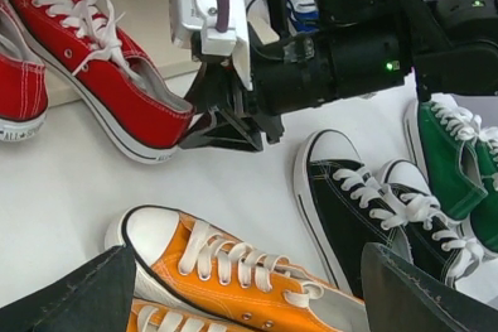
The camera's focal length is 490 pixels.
If this image were projected onto a see-through screen, is the red shoe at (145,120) on the left or right for viewers behind the screen?
right
If a grasp were aimed at the exact centre of this view, on which side of the gripper would the red shoe be, left or right?
left
